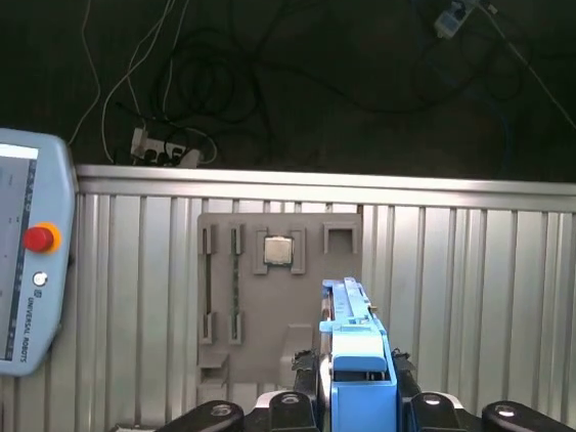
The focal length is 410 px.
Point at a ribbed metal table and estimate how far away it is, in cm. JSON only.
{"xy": [491, 288], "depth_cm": 51.7}
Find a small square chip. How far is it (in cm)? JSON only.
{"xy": [278, 251], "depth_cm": 49.6}
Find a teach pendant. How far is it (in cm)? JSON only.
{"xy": [31, 266], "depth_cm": 48.1}
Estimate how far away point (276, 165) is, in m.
1.331
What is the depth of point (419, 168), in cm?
133.4
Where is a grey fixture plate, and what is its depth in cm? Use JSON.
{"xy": [247, 339], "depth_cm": 51.0}
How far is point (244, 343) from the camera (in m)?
0.510
